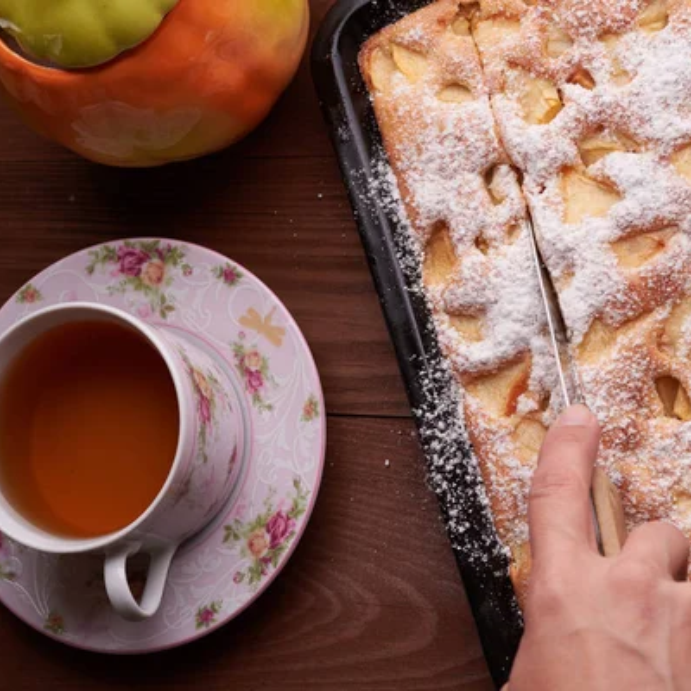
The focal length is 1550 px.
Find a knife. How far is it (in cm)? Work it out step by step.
Pixel: (574, 393)
Edges: (526, 223), (615, 551)
Size in the image = sqrt((615 - 526)**2 + (551 - 223)**2) = 340 px
Actual size ~ 11.9 cm
Depth = focal length * actual size / size in the image = 1550 * 11.9 / 340 = 54.2 cm
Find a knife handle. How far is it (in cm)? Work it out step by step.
Pixel: (608, 512)
Edges: (600, 469), (615, 553)
Size in the image = sqrt((615 - 600)**2 + (553 - 469)**2) = 85 px
Actual size ~ 3.0 cm
Depth = focal length * actual size / size in the image = 1550 * 3.0 / 85 = 54.7 cm
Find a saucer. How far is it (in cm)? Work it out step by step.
Pixel: (265, 450)
Edges: (109, 650), (227, 259)
Size in the image = sqrt((227 - 109)**2 + (650 - 259)**2) = 408 px
Actual size ~ 16.6 cm
Depth = focal length * actual size / size in the image = 1550 * 16.6 / 408 = 63.1 cm
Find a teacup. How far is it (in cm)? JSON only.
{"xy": [183, 475], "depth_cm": 57.2}
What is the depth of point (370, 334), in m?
0.65
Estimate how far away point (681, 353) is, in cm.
57.0
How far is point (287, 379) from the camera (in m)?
0.63
